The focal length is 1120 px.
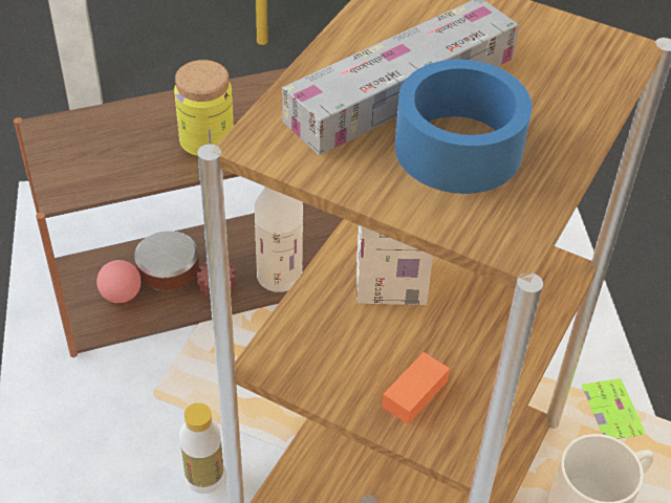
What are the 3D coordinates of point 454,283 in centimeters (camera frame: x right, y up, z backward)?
(12.2, -3.3, -114.5)

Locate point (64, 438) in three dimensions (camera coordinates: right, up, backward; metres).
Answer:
(-0.328, -0.226, -1.354)

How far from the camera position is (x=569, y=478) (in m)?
1.326

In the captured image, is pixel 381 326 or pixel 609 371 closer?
pixel 381 326

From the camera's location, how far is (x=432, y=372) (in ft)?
3.422

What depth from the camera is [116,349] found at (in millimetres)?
1447

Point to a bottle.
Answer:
(201,450)

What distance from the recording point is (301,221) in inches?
56.73

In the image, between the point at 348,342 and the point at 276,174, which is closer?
the point at 276,174

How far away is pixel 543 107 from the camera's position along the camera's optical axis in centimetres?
90.0

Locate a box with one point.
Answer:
(384, 69)

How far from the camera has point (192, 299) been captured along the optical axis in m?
1.499

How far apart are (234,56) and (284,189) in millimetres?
2057

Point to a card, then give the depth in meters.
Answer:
[613, 409], 1.402 meters

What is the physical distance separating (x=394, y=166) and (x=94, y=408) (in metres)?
0.687

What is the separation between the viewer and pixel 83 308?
1.483 m

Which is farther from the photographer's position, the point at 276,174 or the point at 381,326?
the point at 381,326

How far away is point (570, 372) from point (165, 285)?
1.791 feet

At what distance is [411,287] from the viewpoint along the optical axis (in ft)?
3.623

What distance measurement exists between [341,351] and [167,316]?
455mm
